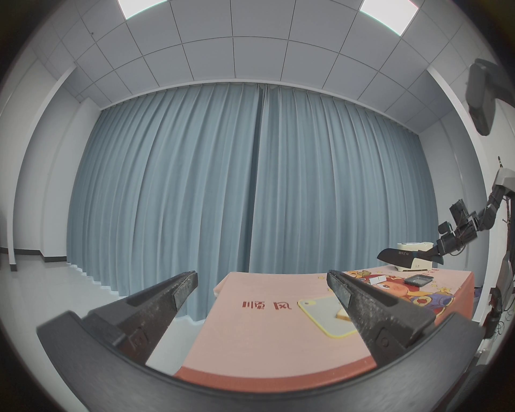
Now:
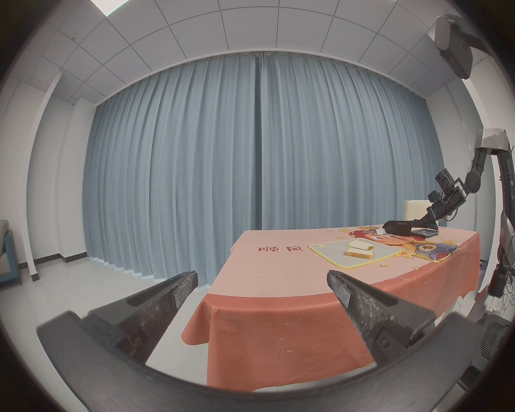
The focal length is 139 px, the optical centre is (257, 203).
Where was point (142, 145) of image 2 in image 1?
[137, 160]
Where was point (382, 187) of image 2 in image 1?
[374, 225]
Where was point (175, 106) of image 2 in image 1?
[175, 127]
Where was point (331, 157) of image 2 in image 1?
[326, 195]
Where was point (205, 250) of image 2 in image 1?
hidden
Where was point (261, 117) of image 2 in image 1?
[258, 150]
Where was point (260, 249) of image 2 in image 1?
[244, 304]
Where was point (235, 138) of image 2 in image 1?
[231, 168]
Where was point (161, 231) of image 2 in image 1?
[144, 253]
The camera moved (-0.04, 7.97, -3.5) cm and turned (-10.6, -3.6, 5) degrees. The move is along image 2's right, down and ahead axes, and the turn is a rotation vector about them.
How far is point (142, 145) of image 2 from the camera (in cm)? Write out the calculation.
Same point in image 1: (137, 160)
Lens distortion: too large to triangulate
Estimated depth ≈ 130.7 cm
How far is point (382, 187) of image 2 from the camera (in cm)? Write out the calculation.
Same point in image 1: (374, 225)
Lens distortion: too large to triangulate
Estimated depth ≈ 120.3 cm
